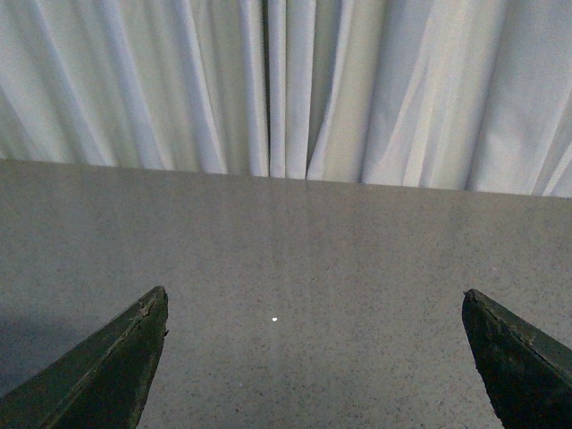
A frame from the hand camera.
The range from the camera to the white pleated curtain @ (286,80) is 573 millimeters.
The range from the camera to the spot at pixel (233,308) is 401 millimeters.
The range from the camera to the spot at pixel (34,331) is 385 millimeters.
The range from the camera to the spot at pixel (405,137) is 571 millimeters.
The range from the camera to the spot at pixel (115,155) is 773 millimeters.
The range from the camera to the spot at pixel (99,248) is 510 millimeters.
